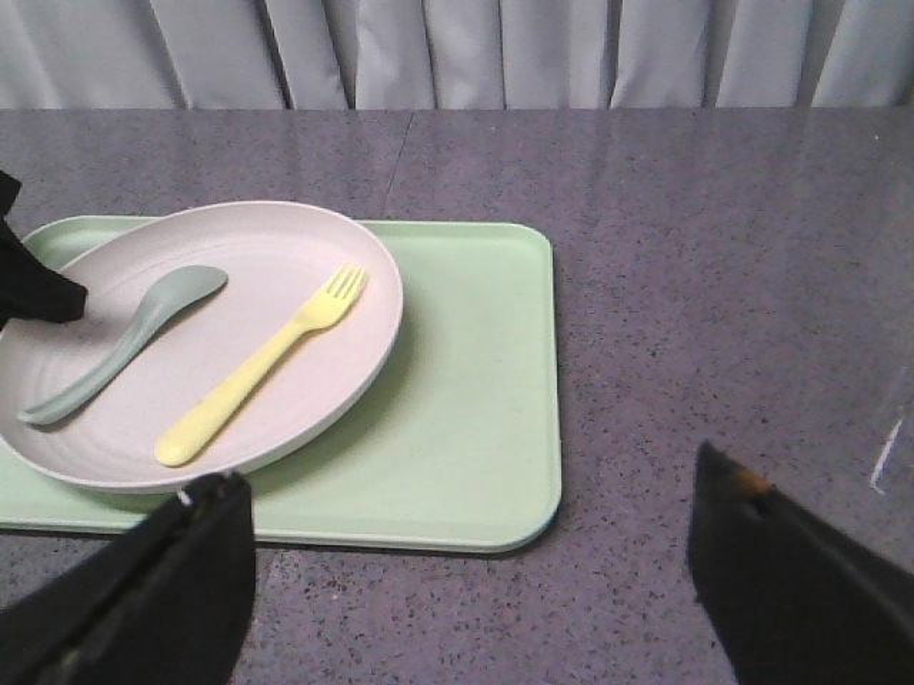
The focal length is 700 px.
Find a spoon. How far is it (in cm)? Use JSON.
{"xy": [122, 343], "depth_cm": 42.2}
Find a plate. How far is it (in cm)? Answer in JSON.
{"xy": [270, 284], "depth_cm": 46.7}
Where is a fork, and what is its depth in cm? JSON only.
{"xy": [256, 368], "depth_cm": 40.2}
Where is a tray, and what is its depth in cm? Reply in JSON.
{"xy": [471, 428], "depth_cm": 36.7}
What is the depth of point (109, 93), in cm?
73.2
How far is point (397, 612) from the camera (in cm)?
29.3
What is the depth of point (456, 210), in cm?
54.9
